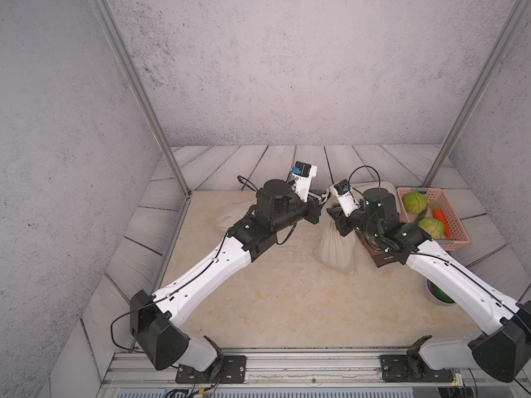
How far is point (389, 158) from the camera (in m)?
1.14
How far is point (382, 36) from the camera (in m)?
0.78
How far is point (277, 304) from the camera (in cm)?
87.9
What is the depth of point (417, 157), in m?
1.13
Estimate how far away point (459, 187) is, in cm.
101.9
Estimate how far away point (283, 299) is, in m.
0.89
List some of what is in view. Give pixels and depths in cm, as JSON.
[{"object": "green cucumber", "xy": [421, 214], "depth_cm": 111.7}, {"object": "aluminium base rail", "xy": [260, 370], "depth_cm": 75.7}, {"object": "orange carrot", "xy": [438, 214], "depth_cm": 110.4}]
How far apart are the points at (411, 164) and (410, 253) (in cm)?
78.5
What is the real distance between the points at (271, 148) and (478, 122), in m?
0.79
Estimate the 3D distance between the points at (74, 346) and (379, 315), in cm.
87.2
